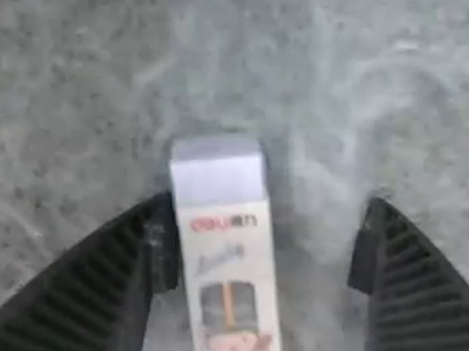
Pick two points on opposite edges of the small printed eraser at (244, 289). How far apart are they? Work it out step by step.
Actual span ≈ 1.6 cm
Endpoints: (187, 297), (275, 286)
Apparent span = √((275 - 187)² + (297 - 286)²) = 89 px
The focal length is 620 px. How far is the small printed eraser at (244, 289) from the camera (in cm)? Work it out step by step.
Distance = focal length × actual span / apparent span = 620 × 1.6 / 89 = 11.1 cm
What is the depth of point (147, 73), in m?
0.119
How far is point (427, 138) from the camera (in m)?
0.121
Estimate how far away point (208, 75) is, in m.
0.119
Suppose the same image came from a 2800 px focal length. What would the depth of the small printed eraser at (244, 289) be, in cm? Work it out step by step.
Distance = focal length × actual span / apparent span = 2800 × 1.6 / 89 = 50.3 cm
